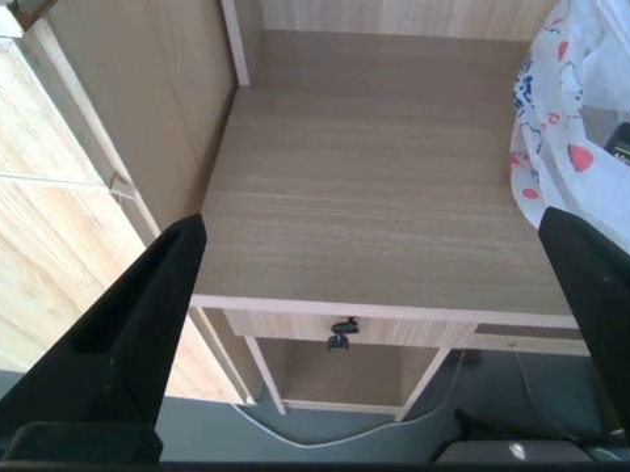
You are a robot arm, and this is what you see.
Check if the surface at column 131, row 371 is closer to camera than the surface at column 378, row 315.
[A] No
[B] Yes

B

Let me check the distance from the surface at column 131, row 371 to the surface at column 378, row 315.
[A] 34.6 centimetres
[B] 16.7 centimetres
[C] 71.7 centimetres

A

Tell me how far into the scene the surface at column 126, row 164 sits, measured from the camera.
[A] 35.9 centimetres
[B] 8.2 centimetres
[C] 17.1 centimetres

A

